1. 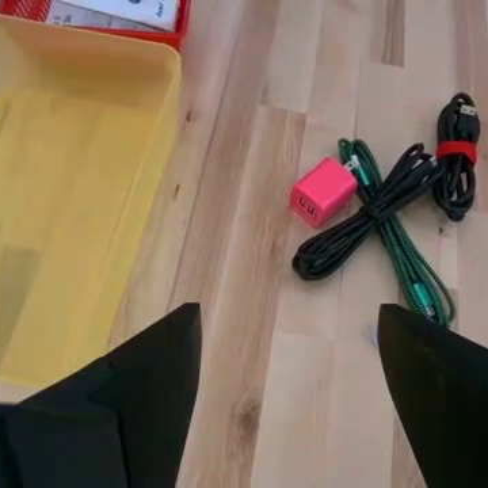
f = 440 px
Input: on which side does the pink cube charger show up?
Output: right
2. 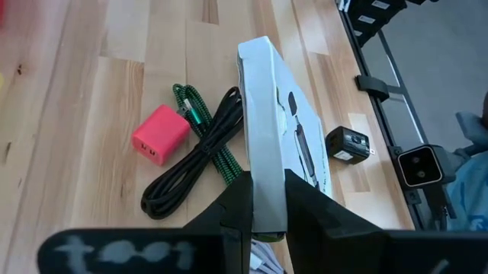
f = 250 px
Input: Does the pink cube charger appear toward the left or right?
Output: left
